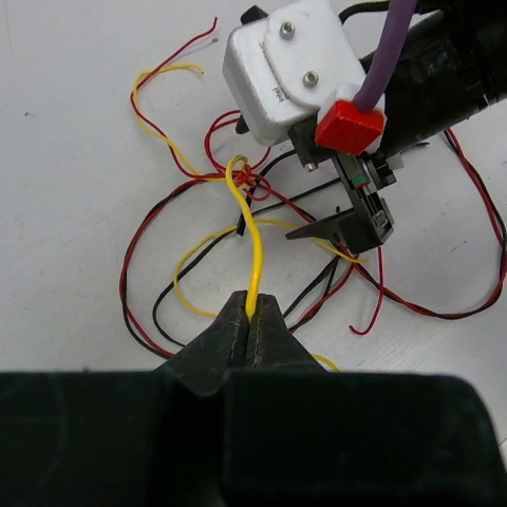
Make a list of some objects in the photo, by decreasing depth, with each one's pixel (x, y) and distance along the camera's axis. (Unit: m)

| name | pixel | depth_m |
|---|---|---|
| red wire | [151, 217] | 0.398 |
| black wire | [329, 271] | 0.392 |

